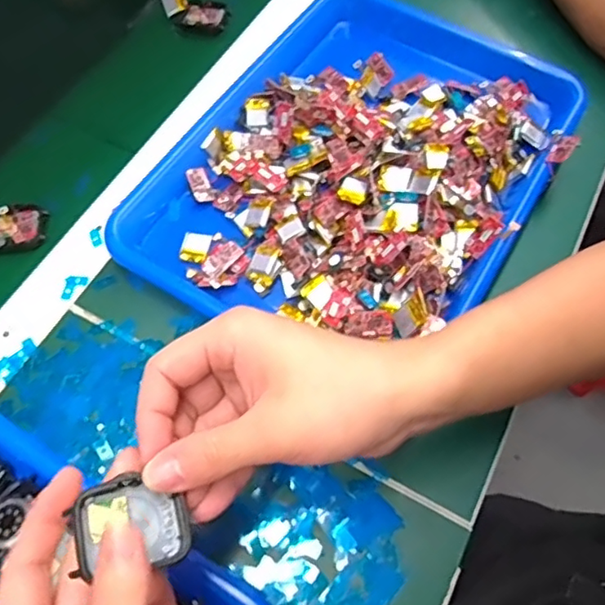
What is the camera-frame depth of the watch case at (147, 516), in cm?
23.7
